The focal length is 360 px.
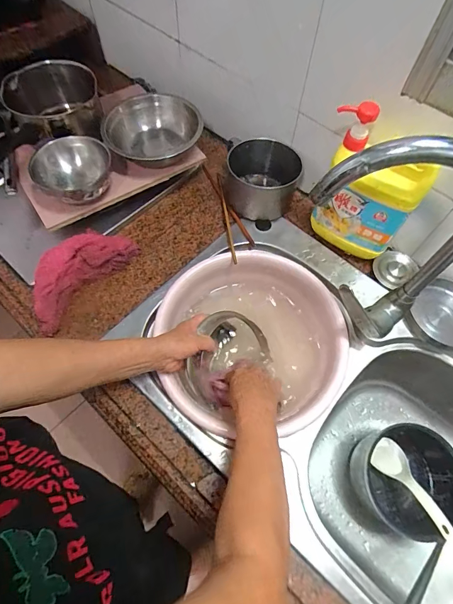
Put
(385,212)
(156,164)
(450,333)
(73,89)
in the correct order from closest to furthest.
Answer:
(385,212) → (450,333) → (156,164) → (73,89)

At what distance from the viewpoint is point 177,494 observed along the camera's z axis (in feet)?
1.610

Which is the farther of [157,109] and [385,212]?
[157,109]

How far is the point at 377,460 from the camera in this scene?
2.223 feet

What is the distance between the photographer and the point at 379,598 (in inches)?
17.94

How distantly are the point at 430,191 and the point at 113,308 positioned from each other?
54.2 cm

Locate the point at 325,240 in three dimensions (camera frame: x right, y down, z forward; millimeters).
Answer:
(192, -119, 689)

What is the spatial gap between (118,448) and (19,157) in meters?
0.959

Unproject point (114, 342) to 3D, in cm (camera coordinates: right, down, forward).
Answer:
(-14.8, 5.4, 47.1)

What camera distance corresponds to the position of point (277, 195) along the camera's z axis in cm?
64.1

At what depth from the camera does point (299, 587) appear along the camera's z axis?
0.445 metres

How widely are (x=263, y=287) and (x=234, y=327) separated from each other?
0.112m

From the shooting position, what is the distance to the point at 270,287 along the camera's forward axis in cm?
70.3

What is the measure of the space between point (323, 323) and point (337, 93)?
42.7 centimetres

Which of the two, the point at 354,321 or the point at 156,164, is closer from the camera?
the point at 354,321

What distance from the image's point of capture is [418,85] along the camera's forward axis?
0.470 m

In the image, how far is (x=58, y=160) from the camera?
0.651 meters

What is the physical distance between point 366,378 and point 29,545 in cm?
64.4

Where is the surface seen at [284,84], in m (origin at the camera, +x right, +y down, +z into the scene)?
(0.157, -0.587, 0.960)

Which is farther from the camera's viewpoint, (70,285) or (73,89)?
(73,89)

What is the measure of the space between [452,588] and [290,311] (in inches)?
21.46

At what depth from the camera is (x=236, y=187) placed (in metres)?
0.654

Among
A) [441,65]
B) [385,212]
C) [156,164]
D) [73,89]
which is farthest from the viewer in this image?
[73,89]
